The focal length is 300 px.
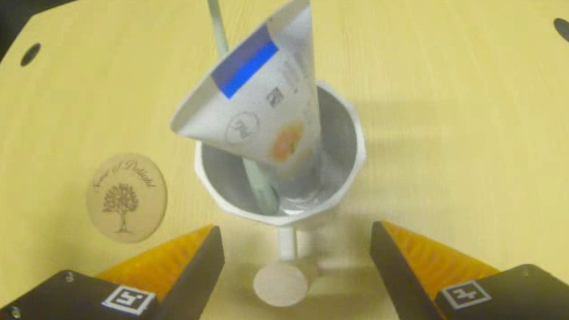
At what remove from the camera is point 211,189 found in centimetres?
12.9

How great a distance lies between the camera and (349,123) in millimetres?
134

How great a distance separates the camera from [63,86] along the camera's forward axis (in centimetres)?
28.9

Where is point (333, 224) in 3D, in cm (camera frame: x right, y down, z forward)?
(3.5, 5.4, 20.5)

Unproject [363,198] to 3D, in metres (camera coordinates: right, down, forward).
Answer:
(0.057, 0.034, 0.207)

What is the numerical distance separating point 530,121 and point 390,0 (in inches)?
8.38

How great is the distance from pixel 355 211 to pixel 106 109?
26.7 cm

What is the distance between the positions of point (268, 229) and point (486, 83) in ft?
0.788

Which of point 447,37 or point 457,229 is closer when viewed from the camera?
point 457,229

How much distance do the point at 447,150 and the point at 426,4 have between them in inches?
7.71

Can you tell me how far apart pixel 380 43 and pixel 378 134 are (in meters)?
0.107

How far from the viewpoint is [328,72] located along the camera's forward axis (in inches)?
9.58

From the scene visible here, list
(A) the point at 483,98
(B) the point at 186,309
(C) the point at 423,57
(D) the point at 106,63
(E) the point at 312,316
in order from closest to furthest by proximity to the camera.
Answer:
(B) the point at 186,309 → (E) the point at 312,316 → (A) the point at 483,98 → (C) the point at 423,57 → (D) the point at 106,63

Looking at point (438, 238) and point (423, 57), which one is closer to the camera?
point (438, 238)

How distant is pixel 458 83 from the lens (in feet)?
0.728

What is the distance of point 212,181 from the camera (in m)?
0.132

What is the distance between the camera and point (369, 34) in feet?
0.825

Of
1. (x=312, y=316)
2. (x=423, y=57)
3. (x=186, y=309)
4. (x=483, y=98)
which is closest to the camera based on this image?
(x=186, y=309)

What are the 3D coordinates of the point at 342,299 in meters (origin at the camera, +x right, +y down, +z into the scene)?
(0.039, 0.117, 0.187)

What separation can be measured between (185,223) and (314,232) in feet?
0.331

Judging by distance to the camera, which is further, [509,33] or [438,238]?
[509,33]

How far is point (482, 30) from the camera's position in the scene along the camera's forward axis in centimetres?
23.5

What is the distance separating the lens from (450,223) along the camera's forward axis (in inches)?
7.47
